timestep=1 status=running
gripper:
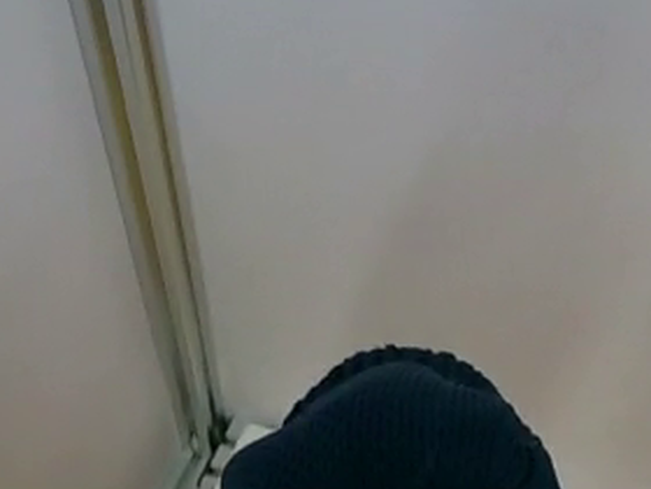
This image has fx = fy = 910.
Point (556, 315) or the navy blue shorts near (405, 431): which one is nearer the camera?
The navy blue shorts near (405, 431) sits closer.
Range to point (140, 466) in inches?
It's roughly 26.7 inches from the lens.
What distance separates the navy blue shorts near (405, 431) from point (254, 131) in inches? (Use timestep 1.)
Roughly 17.0 inches.
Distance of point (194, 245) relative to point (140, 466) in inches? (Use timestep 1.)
Estimated: 7.3 inches.
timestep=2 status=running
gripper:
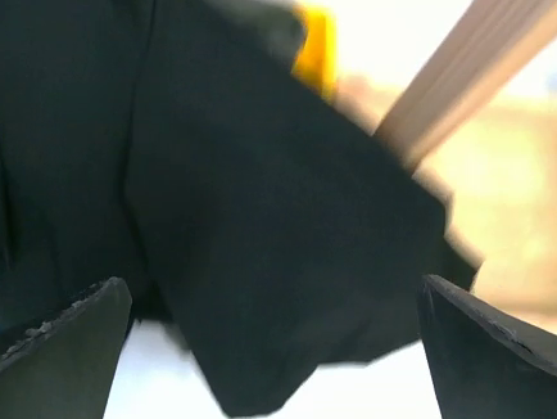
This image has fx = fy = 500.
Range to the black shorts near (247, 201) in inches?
That's 11.8 inches.
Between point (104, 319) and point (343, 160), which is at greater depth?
That's point (343, 160).
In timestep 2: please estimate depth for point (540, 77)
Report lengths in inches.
It's roughly 23.0 inches from the lens.
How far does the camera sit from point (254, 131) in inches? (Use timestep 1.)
It's about 20.6 inches away.
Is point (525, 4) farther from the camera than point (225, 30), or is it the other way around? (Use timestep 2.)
My answer is point (225, 30).
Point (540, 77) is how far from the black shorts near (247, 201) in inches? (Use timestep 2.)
I get 17.8 inches.
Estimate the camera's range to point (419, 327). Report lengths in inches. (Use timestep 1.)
I'd say 23.1 inches.
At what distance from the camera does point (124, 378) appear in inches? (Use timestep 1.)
Looks like 24.5 inches.
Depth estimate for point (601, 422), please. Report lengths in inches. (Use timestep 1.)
I'd estimate 23.3 inches.
